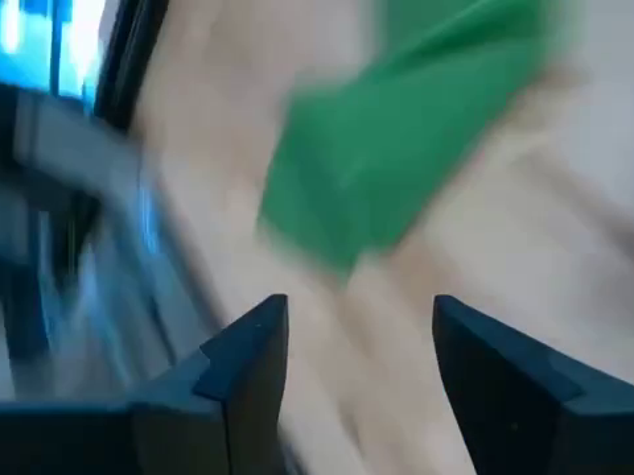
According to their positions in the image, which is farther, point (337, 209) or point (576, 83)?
point (337, 209)

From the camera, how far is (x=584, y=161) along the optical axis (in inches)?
6.59

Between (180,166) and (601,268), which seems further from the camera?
(180,166)

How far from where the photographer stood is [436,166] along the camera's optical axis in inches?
8.18

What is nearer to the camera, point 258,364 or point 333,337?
point 258,364

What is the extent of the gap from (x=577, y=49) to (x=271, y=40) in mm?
212

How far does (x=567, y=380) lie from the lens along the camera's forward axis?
6.2 centimetres

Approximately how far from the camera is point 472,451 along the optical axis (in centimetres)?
8.4

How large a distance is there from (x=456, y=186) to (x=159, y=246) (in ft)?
1.081

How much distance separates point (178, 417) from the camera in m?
0.046

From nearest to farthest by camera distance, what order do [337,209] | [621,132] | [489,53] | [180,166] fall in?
[621,132] → [489,53] → [337,209] → [180,166]

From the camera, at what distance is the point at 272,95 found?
12.27 inches

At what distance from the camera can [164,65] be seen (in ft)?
1.446

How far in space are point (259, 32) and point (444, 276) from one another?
0.772 feet

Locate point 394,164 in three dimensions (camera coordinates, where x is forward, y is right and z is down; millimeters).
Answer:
(215, 39, -37)

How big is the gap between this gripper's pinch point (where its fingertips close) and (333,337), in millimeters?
161

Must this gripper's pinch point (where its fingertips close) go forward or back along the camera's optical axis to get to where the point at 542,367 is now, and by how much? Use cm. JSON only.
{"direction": "back", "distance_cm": 4.3}

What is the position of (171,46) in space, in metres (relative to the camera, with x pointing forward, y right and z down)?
(0.431, -0.148, -0.193)

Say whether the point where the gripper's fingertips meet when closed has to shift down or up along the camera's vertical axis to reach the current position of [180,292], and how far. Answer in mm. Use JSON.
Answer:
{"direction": "down", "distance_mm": 33}

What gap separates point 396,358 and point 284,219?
0.398 ft

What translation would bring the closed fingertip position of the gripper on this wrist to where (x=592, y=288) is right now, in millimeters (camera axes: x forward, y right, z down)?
(56, 96, 1)

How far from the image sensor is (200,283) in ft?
1.252

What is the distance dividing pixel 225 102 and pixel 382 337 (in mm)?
237

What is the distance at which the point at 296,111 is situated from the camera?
0.256m

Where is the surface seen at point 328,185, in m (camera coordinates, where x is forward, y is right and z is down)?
(0.244, 0.006, -0.030)

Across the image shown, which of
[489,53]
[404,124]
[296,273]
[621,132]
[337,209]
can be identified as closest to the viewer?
[621,132]

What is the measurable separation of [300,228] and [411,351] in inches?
4.26
